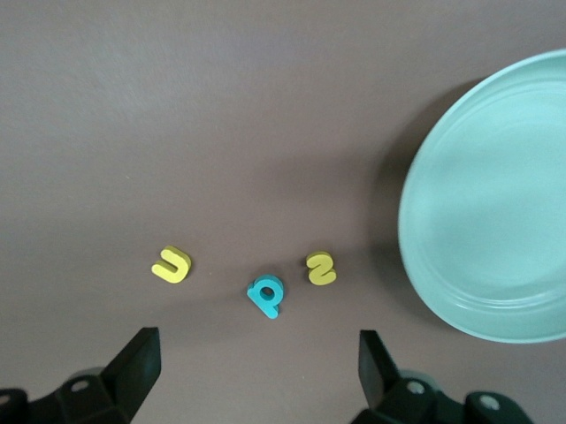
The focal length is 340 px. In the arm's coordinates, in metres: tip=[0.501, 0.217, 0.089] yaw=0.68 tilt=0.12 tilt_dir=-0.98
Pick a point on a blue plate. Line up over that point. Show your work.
Blue plate: pixel (482, 214)
Going straight down, the gripper lands at: (270, 261)
Offset right in the image ≈ 0.154 m
Offset up in the image ≈ 0.036 m
Image right, in the arm's axes = (cos(yaw), sin(yaw)) = (cos(0.68), sin(0.68)) = (0.778, 0.629)
Image up, in the arm's axes = (-sin(yaw), cos(yaw)) = (-0.629, 0.778)
Move = offset right × image right + offset up × image up = 0.154 × (0.778, 0.629) + 0.036 × (-0.629, 0.778) = (0.097, 0.125) m
Goal = tip + move = (0.501, 0.217) + (0.097, 0.125) = (0.598, 0.342) m
Distance to move = √(0.097² + 0.125²) = 0.158 m
Lined up before the move (within 0.02 m)? 0.158 ≥ 0.02, so no
